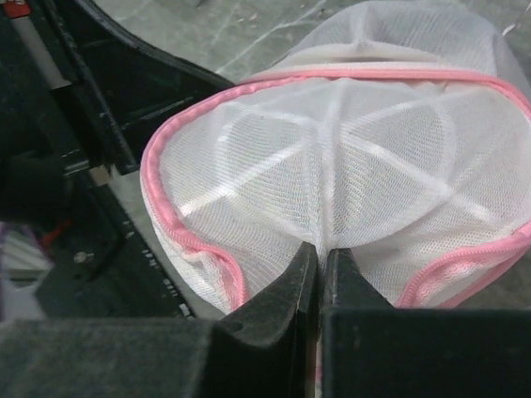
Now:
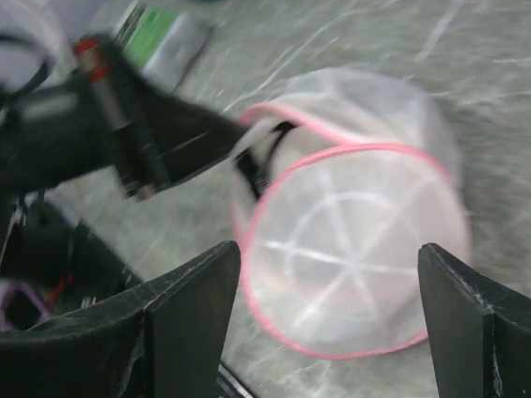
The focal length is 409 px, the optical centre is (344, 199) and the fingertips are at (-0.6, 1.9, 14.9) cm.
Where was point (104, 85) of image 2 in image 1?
[28, 28]
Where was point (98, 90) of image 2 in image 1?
[20, 34]
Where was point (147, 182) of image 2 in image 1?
[101, 163]
